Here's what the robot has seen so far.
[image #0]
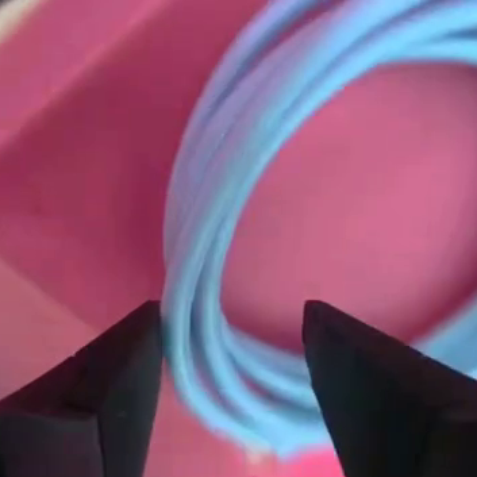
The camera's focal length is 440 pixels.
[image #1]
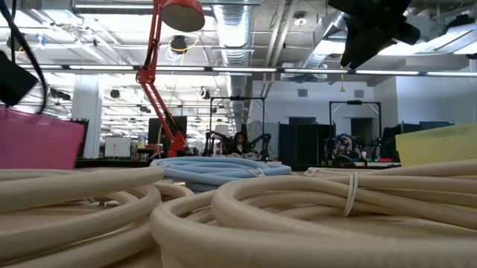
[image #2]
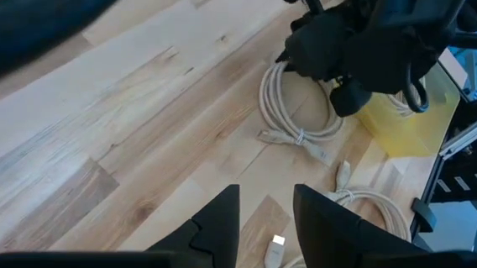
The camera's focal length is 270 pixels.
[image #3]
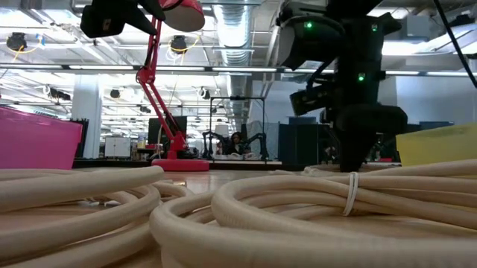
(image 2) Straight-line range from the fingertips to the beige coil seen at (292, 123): 0.295 meters.
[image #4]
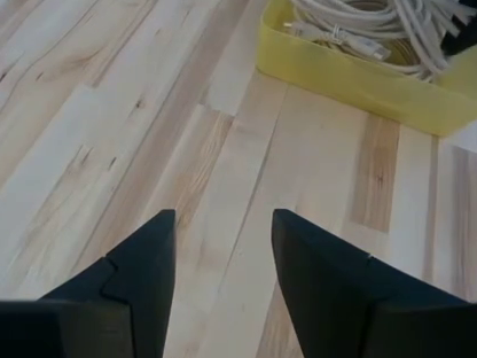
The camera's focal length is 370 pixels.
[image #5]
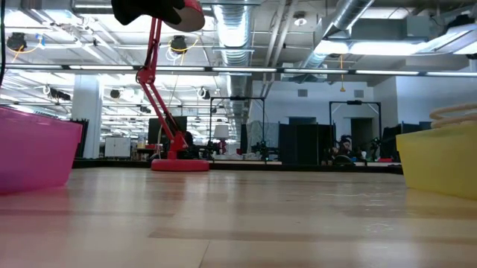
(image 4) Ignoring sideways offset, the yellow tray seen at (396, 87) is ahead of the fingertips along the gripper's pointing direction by 0.301 meters.
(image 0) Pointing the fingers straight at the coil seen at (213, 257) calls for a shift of 0.006 meters to the left and 0.018 meters up.
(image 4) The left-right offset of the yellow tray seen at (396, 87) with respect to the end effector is 0.205 meters to the right.
